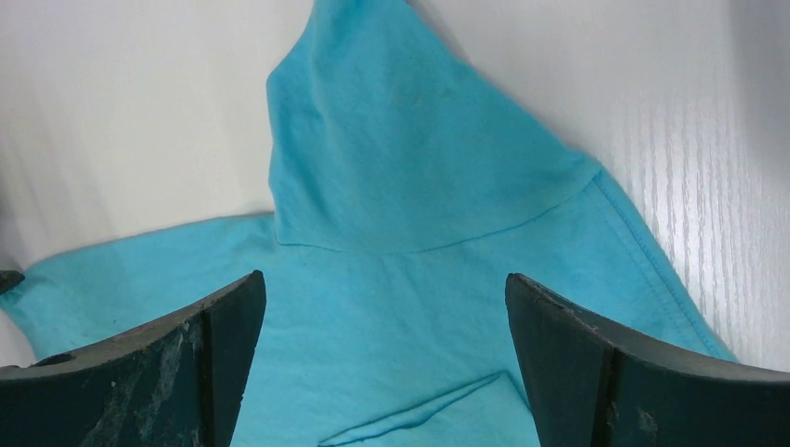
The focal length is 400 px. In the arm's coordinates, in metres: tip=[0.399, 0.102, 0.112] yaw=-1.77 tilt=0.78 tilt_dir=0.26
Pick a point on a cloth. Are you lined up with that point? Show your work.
Cloth: pixel (437, 197)
Where the gripper would land if lowered straight down: (451, 235)
Gap right in the image ~ -0.008 m
Gap up in the image ~ 0.021 m
Image right, in the arm's axes = (cos(yaw), sin(yaw)) = (cos(-1.77), sin(-1.77)) = (-0.198, -0.980)
Image up, in the arm's axes = (-sin(yaw), cos(yaw)) = (0.980, -0.198)
Move = gap right * image right + gap up * image up = -0.008 * (-0.198, -0.980) + 0.021 * (0.980, -0.198) = (0.022, 0.004) m
New position = tip + move = (0.399, 0.102) + (0.022, 0.004) = (0.421, 0.106) m
Distance to move = sqrt(0.022**2 + 0.004**2) = 0.022 m
Lined up (within 0.02 m)? 0.022 >= 0.02, so no
